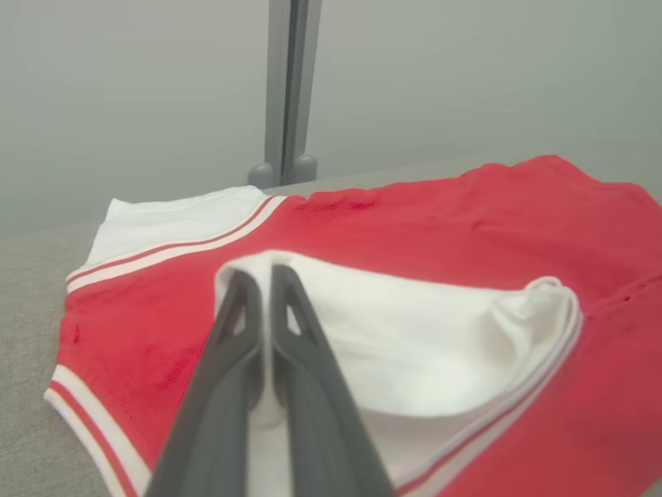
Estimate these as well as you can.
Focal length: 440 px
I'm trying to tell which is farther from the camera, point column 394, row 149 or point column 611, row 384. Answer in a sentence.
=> Measured from the camera, the farther of point column 394, row 149 and point column 611, row 384 is point column 394, row 149.
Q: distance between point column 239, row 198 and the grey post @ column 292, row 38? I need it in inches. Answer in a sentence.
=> The vector from point column 239, row 198 to the grey post @ column 292, row 38 has a length of 13.7 in.
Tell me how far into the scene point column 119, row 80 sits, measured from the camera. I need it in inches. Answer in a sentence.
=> The estimated depth of point column 119, row 80 from the camera is 18.8 in.
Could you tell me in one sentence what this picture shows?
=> A dark gripper is pinching the white part of a red and white piece of clothing with striped trim, which lies on a grey surface.
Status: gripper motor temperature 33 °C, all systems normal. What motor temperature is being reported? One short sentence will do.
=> The gripper motor temperature is 33 °C.
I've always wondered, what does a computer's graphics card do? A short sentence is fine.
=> It produces the images that a computer shows on its screen.
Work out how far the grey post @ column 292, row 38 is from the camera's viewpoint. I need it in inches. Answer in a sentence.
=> The z-distance from the camera to the grey post @ column 292, row 38 is 22.3 in.
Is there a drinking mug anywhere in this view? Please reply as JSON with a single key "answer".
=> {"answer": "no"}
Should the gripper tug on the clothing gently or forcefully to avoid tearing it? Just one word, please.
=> Gently
